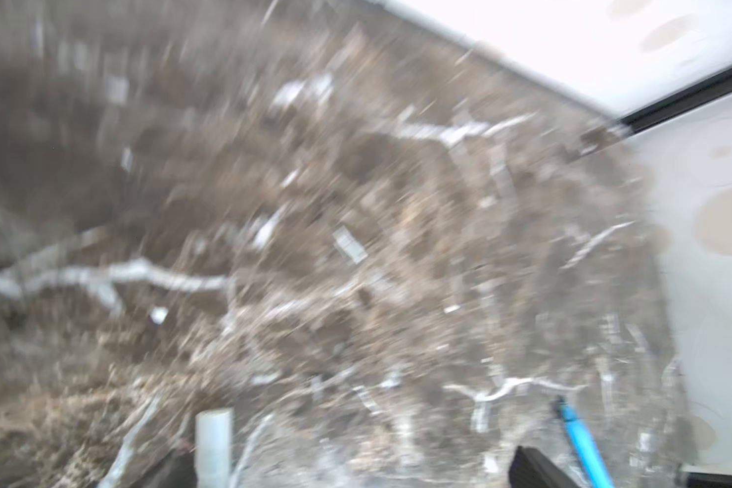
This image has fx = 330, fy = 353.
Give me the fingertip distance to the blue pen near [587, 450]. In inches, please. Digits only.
13.8
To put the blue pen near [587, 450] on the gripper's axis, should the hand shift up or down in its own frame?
down
